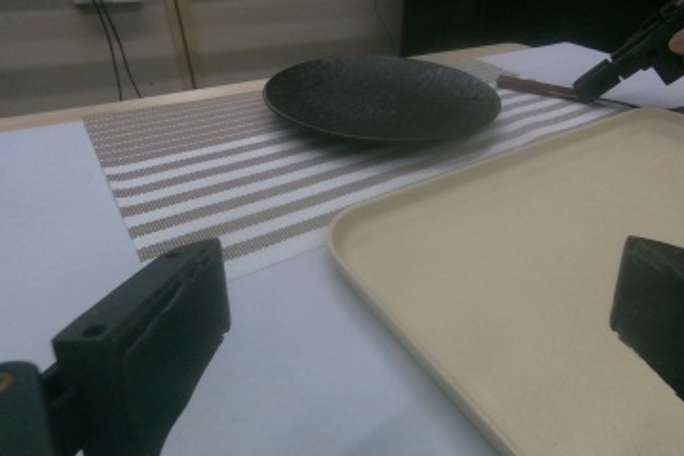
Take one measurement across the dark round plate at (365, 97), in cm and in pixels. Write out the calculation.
Real span ≈ 20.4 cm
Edge pixels: (265, 97), (496, 97)
Apparent span = 496 − 265 = 231 px
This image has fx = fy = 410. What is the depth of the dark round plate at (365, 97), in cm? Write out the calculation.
Distance from the camera = focal length × real span / apparent span = 410 × 20.4 / 231 = 36.2 cm
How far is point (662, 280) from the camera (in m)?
0.076
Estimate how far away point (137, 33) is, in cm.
123.4
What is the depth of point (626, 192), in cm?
28.9
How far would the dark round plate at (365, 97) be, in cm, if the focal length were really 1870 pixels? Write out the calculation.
Distance from the camera = focal length × real span / apparent span = 1870 × 20.4 / 231 = 165.1 cm
